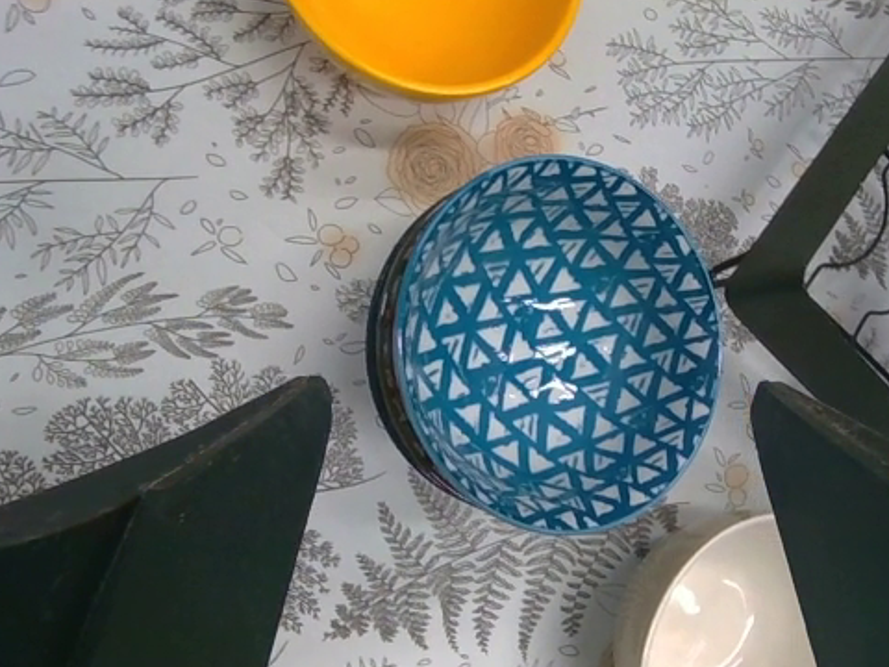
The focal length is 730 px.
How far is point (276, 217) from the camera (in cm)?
27.9
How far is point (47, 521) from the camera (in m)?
0.07
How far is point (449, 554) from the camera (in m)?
0.29
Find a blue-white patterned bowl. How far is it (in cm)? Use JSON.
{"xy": [558, 339], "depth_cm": 27.5}
